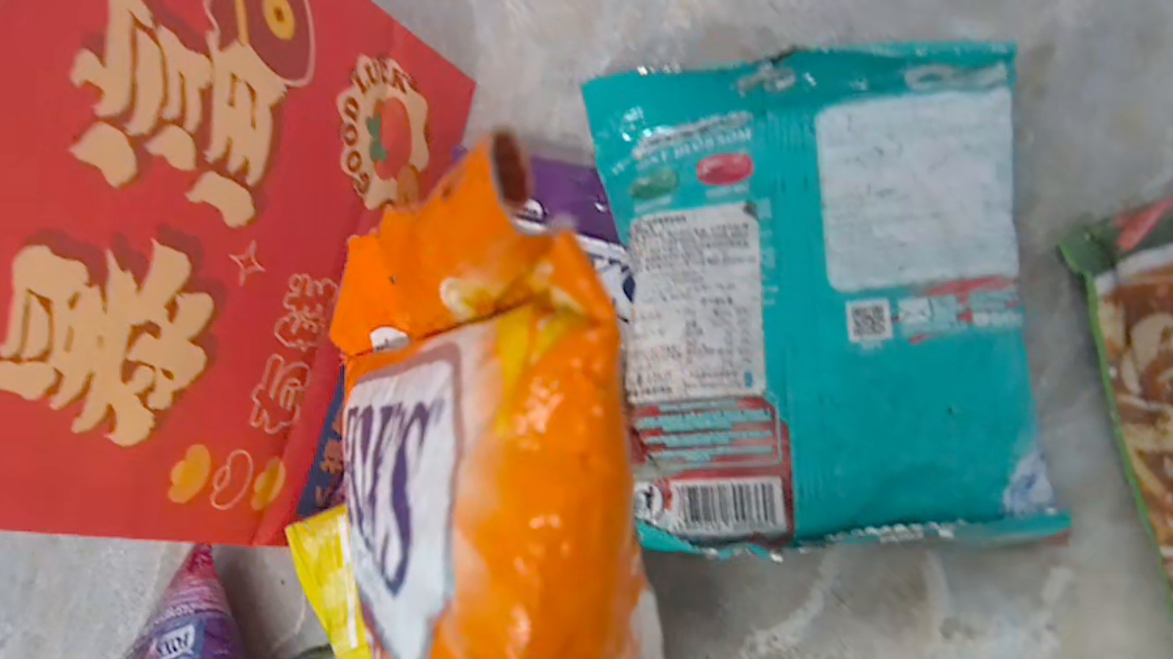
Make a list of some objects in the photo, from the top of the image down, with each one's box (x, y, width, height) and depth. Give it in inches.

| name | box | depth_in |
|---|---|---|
| green soup seasoning packet | [583, 44, 485, 510] | 10.5 |
| purple candy bag | [514, 156, 119, 180] | 13.7 |

